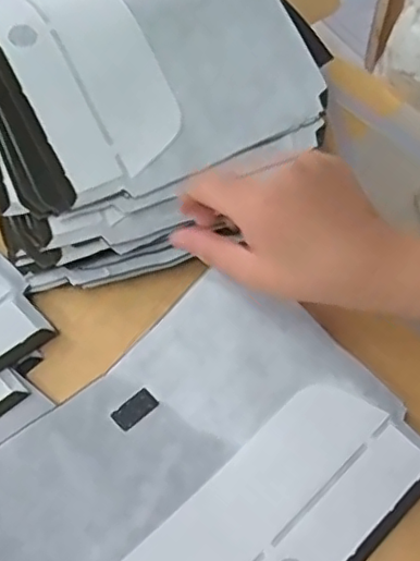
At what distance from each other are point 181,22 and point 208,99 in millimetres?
58

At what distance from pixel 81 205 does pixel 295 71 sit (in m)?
0.177

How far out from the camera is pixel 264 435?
405 millimetres

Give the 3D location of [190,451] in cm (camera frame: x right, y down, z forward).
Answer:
(-1.2, 10.7, 40.5)

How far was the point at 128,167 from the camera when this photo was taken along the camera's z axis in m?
0.439

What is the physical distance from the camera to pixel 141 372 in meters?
0.432

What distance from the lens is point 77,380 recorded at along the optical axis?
0.439 m

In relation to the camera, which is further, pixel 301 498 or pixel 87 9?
pixel 87 9

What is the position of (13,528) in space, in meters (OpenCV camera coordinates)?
(-0.112, 0.142, 0.373)

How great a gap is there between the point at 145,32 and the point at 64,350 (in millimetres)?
225

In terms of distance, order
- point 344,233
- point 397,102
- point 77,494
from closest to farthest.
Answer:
point 344,233
point 77,494
point 397,102

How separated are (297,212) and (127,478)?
192mm

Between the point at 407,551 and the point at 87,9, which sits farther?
the point at 87,9

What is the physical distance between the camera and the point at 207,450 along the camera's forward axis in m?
0.403

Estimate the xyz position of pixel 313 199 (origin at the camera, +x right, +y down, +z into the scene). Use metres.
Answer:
(0.057, -0.044, 0.354)

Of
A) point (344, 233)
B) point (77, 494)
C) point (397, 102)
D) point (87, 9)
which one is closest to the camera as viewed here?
point (344, 233)

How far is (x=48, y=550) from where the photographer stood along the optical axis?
368 millimetres

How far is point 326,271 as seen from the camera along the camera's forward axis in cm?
36.1

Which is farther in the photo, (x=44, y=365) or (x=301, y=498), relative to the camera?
(x=44, y=365)

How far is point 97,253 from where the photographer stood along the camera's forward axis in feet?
1.499

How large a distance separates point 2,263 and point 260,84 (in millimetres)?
224

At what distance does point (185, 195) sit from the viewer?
14.75 inches

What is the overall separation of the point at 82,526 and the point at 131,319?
0.145 m
